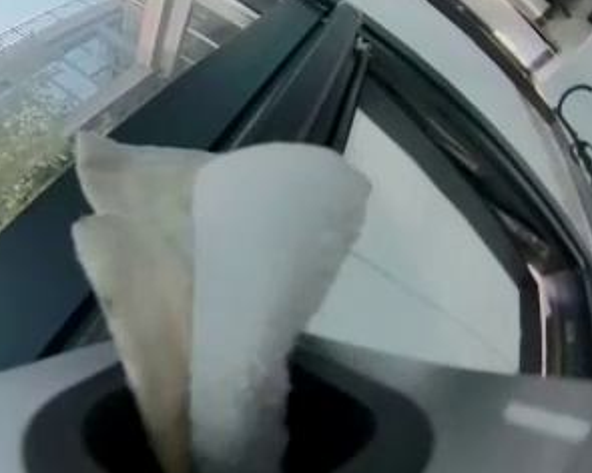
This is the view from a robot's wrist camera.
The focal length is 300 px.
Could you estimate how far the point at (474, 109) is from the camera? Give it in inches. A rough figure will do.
20 inches

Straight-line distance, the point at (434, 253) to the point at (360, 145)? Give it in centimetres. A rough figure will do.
20 centimetres

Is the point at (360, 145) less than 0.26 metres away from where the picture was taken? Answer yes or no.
no

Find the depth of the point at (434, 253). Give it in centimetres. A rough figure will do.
48 centimetres

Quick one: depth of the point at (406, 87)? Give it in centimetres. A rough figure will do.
48 centimetres

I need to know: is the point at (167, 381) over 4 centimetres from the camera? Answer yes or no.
yes

